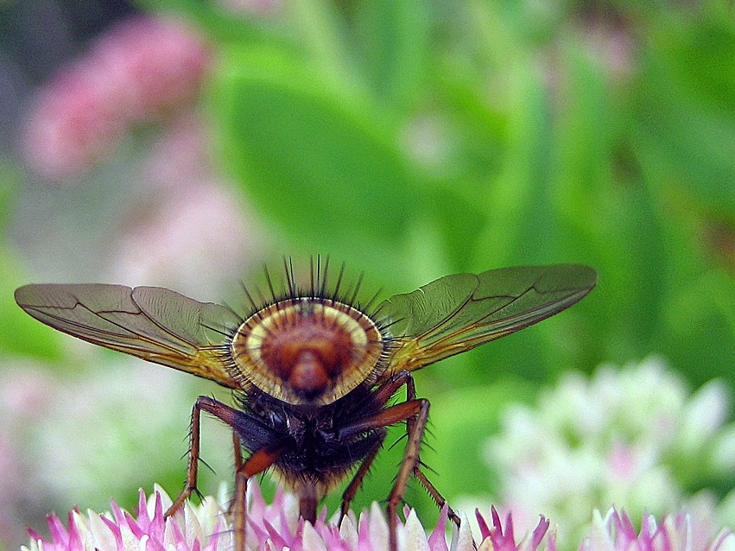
1. Range to the green leaf @ x=389, y=15 in cm? Round it.
25
2. Can you tell how far the pink flower cluster @ x=114, y=92 is from the camera in cm? Round it.
30
